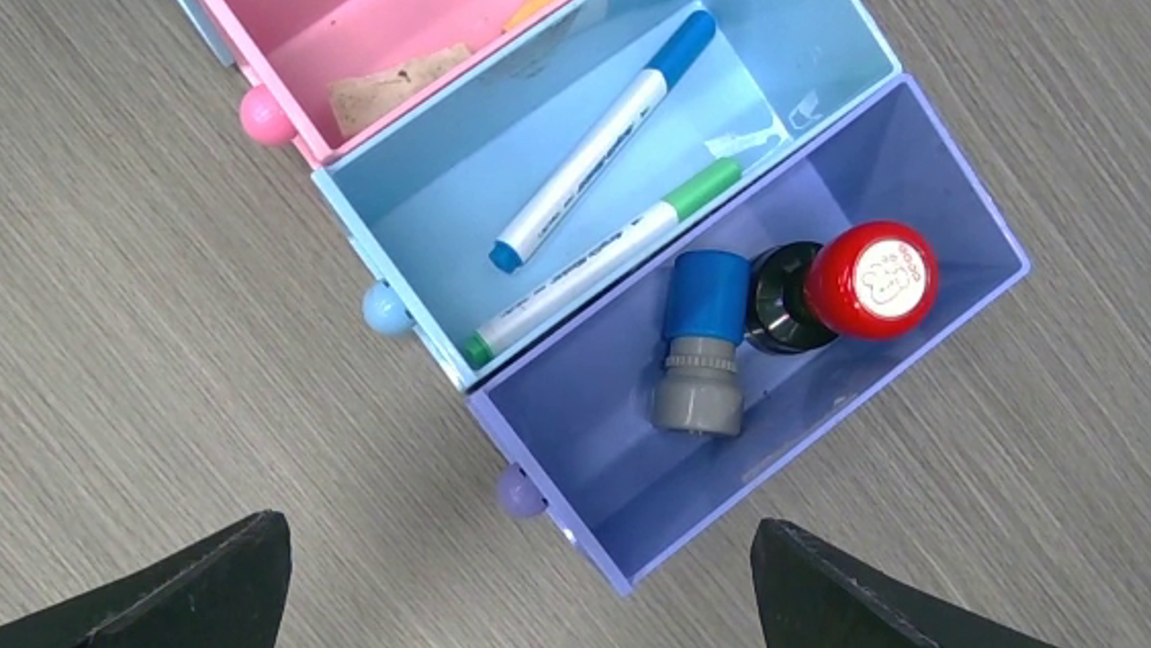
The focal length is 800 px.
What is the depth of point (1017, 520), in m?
0.33
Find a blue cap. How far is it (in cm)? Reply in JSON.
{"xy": [685, 45], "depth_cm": 29.5}
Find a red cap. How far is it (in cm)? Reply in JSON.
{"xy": [871, 281], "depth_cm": 23.6}
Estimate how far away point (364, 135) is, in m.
0.23
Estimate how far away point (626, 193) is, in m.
0.30
